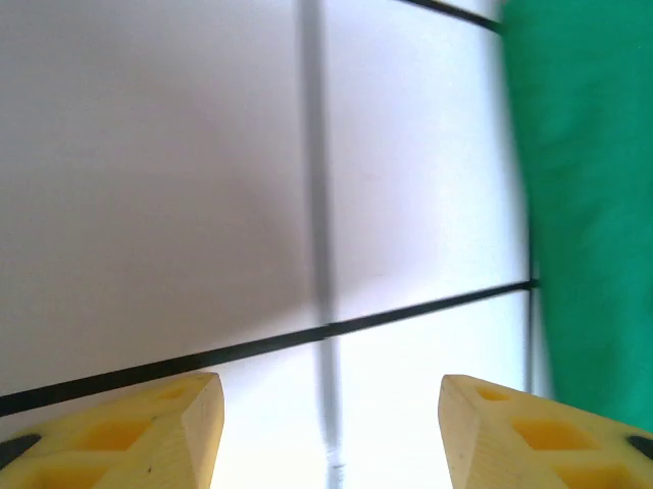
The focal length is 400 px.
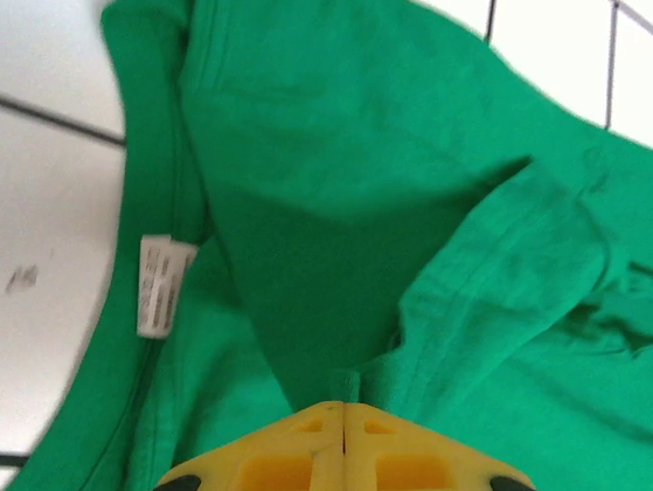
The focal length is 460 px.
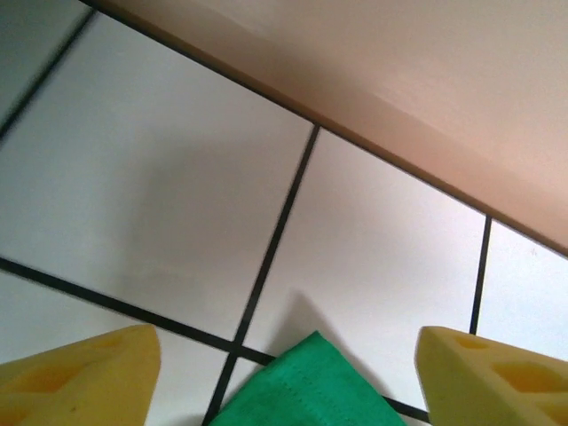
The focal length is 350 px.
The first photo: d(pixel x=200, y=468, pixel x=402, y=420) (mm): 76
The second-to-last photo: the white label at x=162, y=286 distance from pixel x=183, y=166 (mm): 41
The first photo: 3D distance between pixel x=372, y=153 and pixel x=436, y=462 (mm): 111
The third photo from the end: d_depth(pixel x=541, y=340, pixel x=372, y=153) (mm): 54
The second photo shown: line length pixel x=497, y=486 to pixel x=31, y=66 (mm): 168
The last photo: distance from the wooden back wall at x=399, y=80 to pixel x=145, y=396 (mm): 132
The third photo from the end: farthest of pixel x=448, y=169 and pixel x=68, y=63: pixel x=448, y=169
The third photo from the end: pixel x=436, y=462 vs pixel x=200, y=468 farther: pixel x=436, y=462
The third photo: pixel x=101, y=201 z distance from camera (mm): 121
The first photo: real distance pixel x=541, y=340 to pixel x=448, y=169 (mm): 93
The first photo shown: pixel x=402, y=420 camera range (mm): 134
